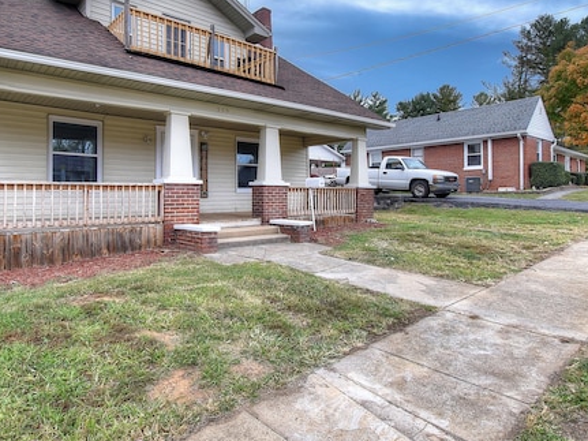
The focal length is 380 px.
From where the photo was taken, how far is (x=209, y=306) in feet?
12.8

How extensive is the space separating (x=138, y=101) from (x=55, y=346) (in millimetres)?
5138

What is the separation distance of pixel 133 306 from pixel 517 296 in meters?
4.33

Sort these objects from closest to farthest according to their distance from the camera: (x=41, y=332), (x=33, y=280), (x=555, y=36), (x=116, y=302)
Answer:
1. (x=41, y=332)
2. (x=116, y=302)
3. (x=33, y=280)
4. (x=555, y=36)

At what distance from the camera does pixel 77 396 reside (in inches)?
88.1

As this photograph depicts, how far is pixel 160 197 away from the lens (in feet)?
23.7

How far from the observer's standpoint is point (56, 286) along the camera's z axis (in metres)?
4.55

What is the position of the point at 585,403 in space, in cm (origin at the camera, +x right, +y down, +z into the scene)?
(172, 108, 252)

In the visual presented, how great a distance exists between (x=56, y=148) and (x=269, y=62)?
5368mm

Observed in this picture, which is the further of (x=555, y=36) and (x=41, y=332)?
(x=555, y=36)

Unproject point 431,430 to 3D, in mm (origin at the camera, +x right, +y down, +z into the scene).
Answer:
(725, 1121, 2211)

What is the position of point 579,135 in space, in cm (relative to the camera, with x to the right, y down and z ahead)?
(1625, -496, 2327)

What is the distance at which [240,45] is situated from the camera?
8.98m

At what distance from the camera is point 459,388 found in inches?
105

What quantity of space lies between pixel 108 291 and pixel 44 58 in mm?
3692

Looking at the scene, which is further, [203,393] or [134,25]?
[134,25]

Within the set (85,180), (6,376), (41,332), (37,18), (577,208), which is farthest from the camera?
(577,208)

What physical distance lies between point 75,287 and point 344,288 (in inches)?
128

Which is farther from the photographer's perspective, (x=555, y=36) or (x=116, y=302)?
(x=555, y=36)

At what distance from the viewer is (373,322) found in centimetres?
375

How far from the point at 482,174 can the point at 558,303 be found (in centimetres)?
1988

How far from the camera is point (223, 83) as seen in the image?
782 cm

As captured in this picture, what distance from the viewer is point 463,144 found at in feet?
75.3
